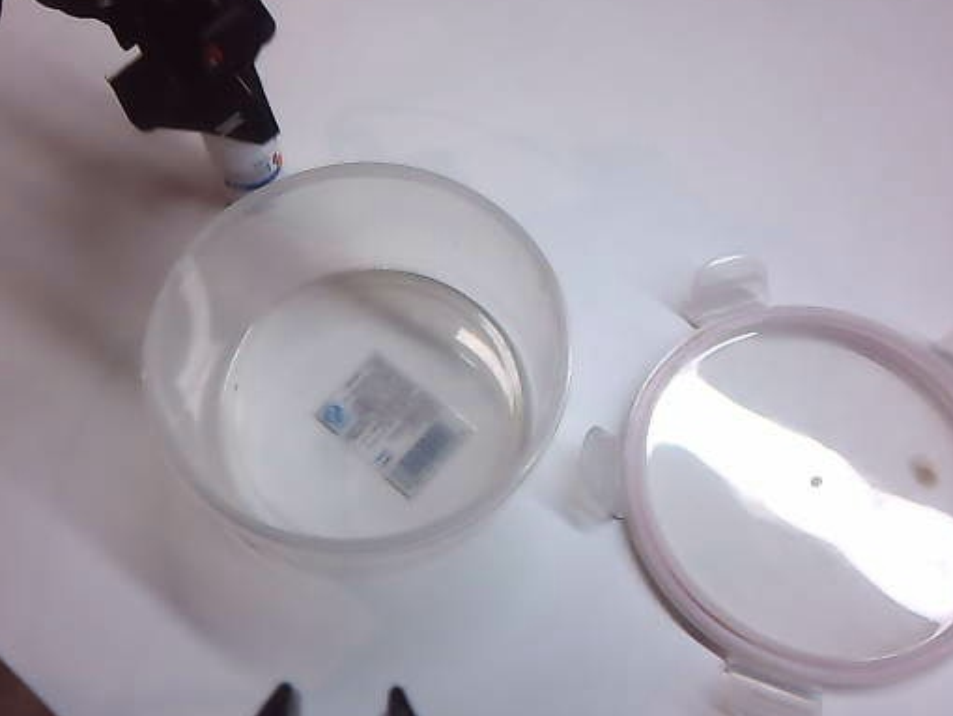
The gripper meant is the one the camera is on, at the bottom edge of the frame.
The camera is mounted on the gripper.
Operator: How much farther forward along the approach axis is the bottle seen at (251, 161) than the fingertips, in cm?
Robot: 31.4 cm.
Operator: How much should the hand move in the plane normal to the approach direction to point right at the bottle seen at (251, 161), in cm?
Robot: 7.2 cm left / 4.5 cm down.
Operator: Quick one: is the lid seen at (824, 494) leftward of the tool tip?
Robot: Nope.
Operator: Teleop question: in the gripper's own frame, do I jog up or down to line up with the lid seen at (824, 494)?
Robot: Down.
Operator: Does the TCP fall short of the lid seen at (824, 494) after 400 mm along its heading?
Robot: Nope.
